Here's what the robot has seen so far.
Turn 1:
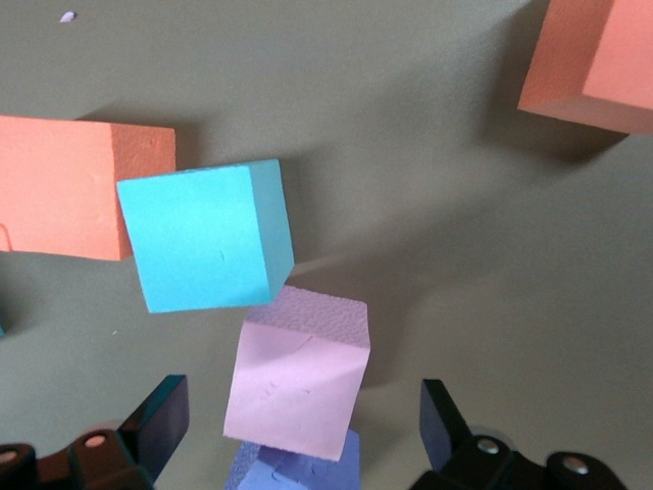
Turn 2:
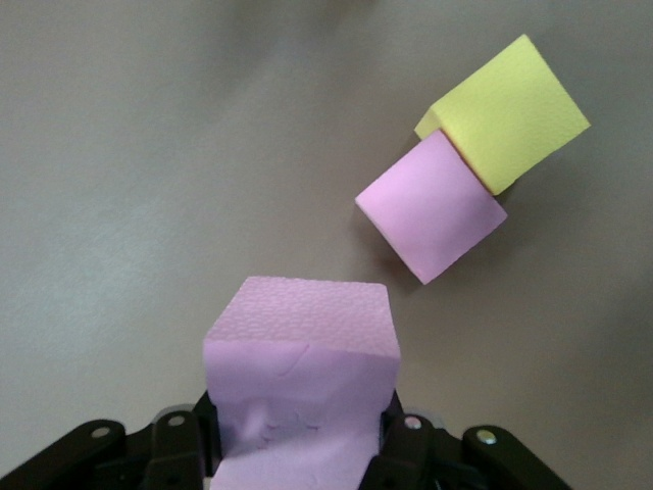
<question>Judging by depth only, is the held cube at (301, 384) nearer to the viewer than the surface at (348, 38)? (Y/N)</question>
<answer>Y</answer>
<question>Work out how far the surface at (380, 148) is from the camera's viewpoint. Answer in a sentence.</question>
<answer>The estimated depth of the surface at (380, 148) from the camera is 0.271 m.</answer>
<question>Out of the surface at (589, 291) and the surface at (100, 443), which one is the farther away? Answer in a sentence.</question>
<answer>In terms of distance to the camera, between the surface at (589, 291) and the surface at (100, 443) the larger belongs to the surface at (589, 291).</answer>
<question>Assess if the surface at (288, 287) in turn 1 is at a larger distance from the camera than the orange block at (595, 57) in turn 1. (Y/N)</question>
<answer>Y</answer>
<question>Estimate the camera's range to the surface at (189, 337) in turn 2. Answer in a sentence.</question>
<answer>From the look of it, the surface at (189, 337) in turn 2 is 0.296 m from the camera.</answer>
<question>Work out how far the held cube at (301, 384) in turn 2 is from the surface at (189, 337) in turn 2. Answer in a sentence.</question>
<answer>A string stretched from the held cube at (301, 384) in turn 2 to the surface at (189, 337) in turn 2 would measure 0.199 m.</answer>
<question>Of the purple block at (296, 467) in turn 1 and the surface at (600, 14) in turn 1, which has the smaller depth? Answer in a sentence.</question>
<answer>For the purple block at (296, 467) in turn 1 versus the surface at (600, 14) in turn 1, closer to the camera is the surface at (600, 14) in turn 1.</answer>
